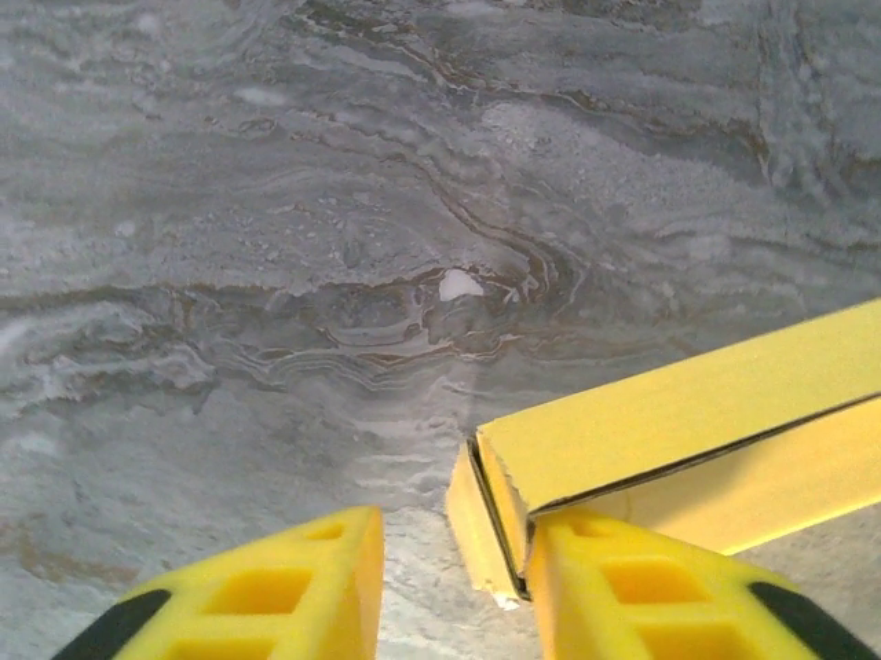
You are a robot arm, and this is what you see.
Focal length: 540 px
wrist-cam vertical offset from the tool axis to the yellow box at x=723, y=450 ... Up 1.7 cm
fingertip-to-yellow box at x=723, y=450 lateral offset ... Right 4.3 cm
